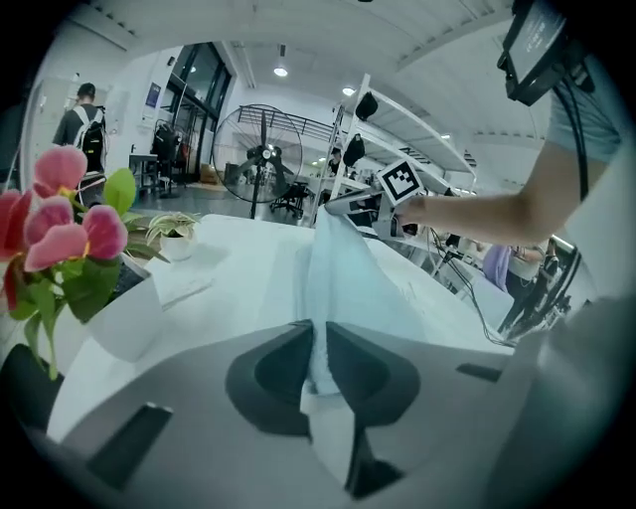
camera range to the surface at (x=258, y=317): 16 cm.
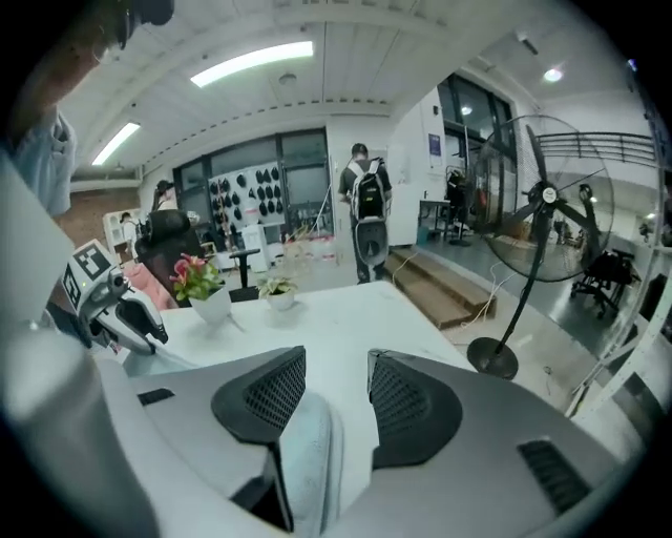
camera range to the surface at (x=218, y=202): 274 cm.
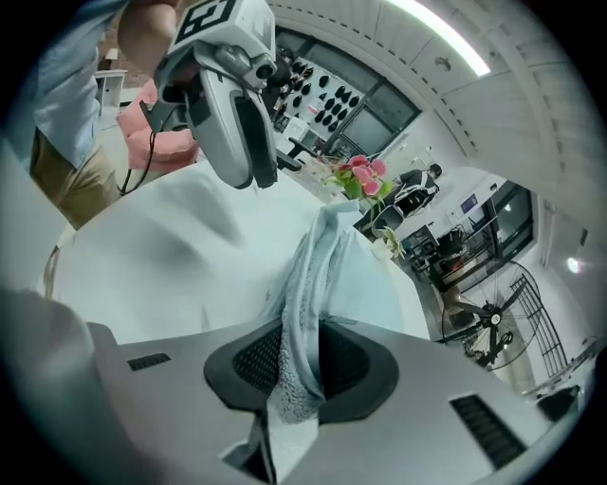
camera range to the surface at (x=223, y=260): 13 cm.
